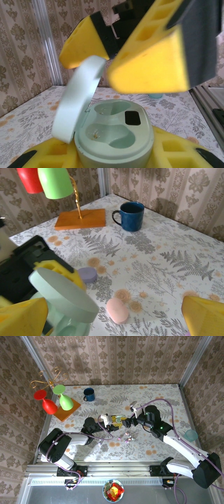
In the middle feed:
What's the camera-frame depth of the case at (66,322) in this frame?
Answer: around 10.2 cm
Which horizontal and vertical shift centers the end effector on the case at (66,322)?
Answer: 3.6 cm to the left, 1.9 cm down
